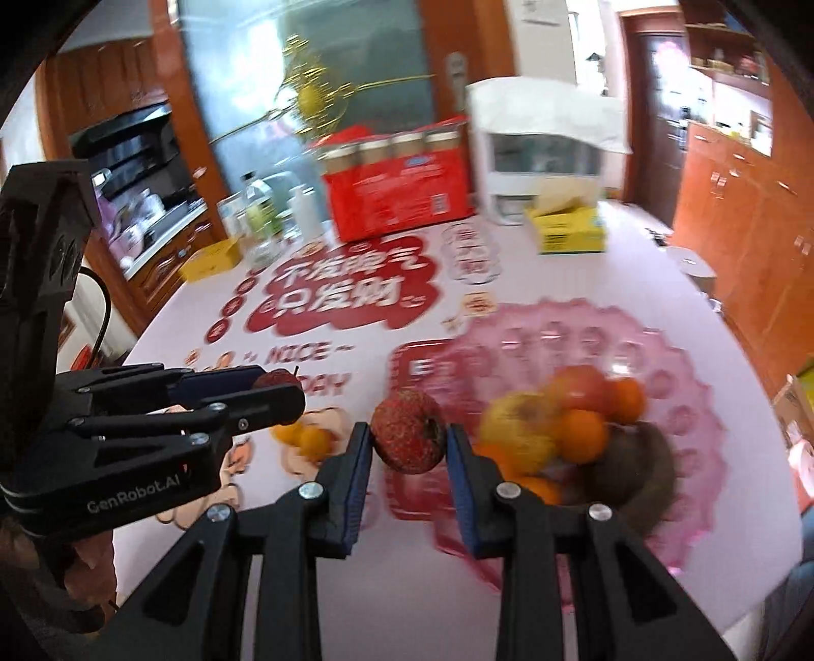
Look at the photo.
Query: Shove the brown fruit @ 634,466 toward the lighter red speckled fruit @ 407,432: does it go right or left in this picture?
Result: left
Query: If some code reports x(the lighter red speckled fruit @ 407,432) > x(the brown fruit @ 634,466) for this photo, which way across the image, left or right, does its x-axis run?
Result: left
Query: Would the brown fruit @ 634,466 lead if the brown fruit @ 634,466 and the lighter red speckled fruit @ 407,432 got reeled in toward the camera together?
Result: no
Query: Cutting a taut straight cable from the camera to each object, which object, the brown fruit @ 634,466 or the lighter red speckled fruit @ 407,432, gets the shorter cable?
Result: the lighter red speckled fruit
